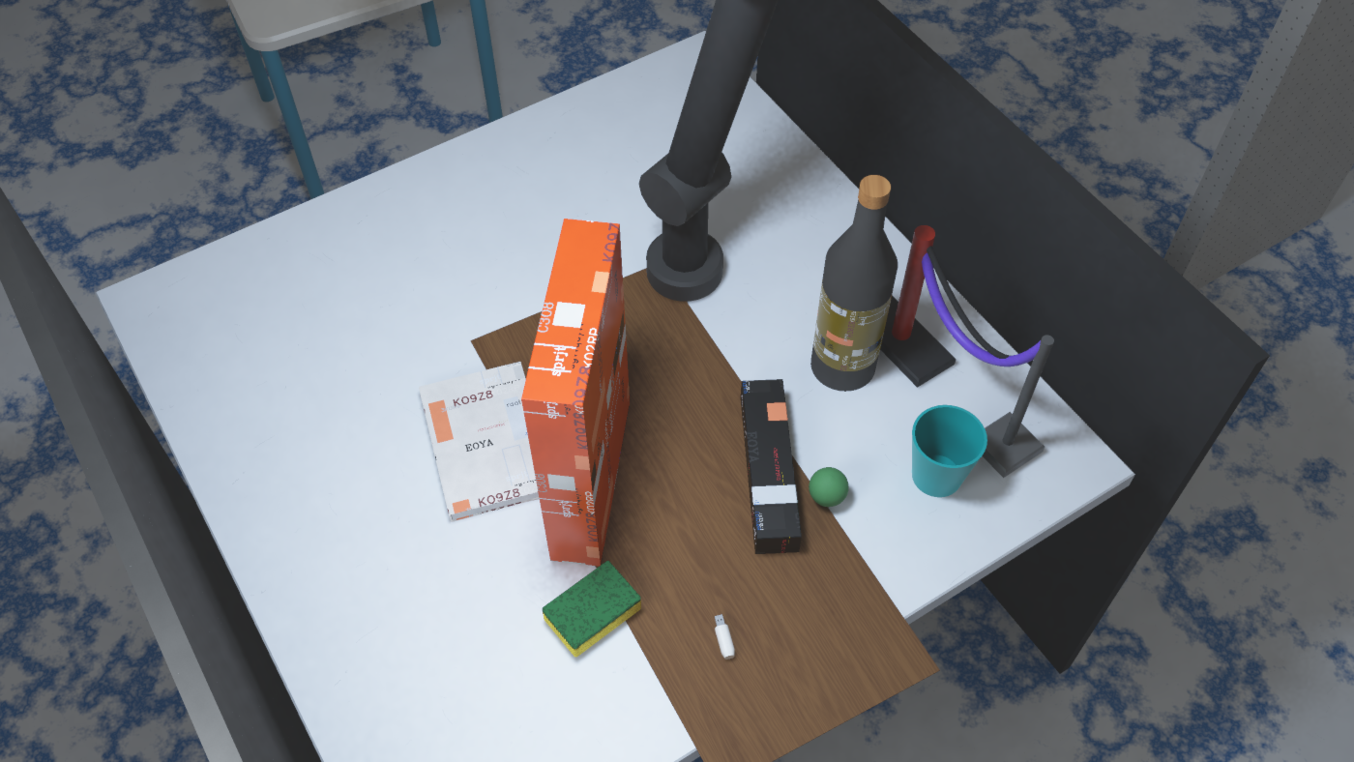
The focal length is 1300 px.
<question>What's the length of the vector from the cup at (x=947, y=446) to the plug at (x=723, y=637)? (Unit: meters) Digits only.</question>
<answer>0.33</answer>
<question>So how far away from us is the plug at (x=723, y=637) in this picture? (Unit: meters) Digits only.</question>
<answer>1.31</answer>
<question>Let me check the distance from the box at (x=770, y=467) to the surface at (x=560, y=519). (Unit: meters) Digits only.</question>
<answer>0.24</answer>
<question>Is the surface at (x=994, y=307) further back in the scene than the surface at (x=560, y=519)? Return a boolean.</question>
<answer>True</answer>
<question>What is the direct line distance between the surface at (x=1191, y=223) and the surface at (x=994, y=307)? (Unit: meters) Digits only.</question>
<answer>0.76</answer>
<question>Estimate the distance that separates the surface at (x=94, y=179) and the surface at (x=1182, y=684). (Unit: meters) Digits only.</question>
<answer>2.24</answer>
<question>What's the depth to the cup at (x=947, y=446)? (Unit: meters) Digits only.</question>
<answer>1.42</answer>
